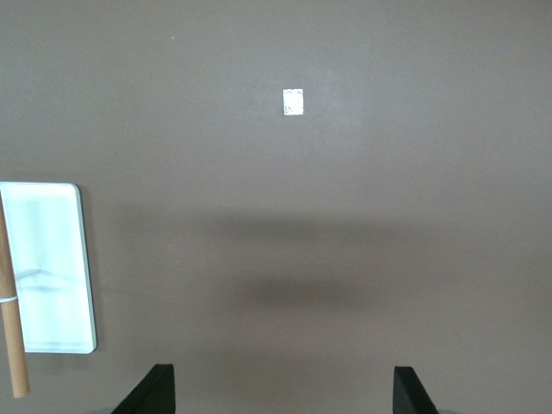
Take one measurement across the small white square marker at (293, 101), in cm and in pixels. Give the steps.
Physical span ≈ 3.1 cm
Endpoints: (293, 89), (293, 115)
Span in the image = 115 - 89 = 26 px
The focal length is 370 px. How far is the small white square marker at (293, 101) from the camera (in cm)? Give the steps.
Distance from the camera = focal length × physical span / span in the image = 370 × 3.1 / 26 = 44.1 cm
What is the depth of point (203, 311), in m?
0.516
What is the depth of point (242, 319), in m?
0.518
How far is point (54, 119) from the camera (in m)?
0.461
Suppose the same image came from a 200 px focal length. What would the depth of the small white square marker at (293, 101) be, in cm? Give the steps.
Distance from the camera = focal length × physical span / span in the image = 200 × 3.1 / 26 = 23.8 cm
